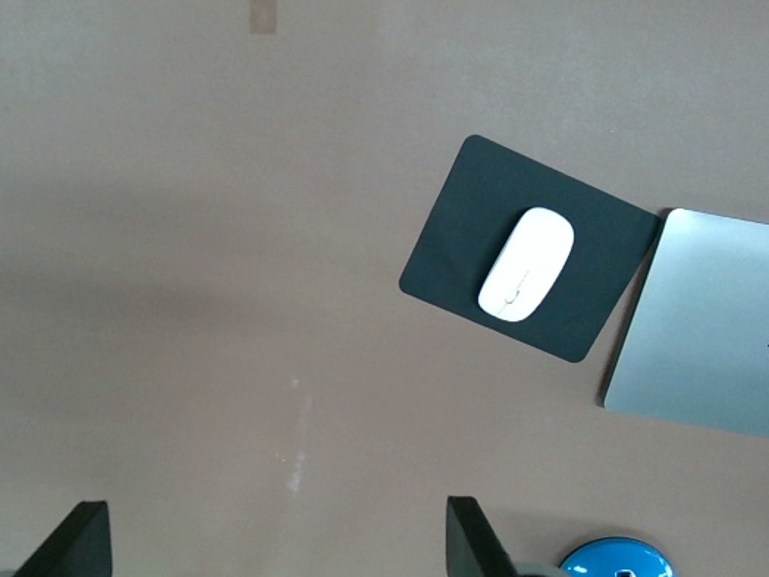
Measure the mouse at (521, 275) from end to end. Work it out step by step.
Actual span ≈ 11.2 cm
Endpoints: (498, 317), (558, 213)
Span in pixels = √((558 - 498)² + (317 - 213)²) = 120 px
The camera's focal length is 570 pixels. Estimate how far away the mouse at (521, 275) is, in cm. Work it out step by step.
Depth = focal length × actual span / span in pixels = 570 × 11.2 / 120 = 53.2 cm
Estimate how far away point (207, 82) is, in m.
0.515
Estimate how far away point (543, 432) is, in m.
0.606
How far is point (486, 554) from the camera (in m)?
0.118
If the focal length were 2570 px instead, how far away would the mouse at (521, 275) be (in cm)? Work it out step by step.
Depth = focal length × actual span / span in pixels = 2570 × 11.2 / 120 = 239.9 cm
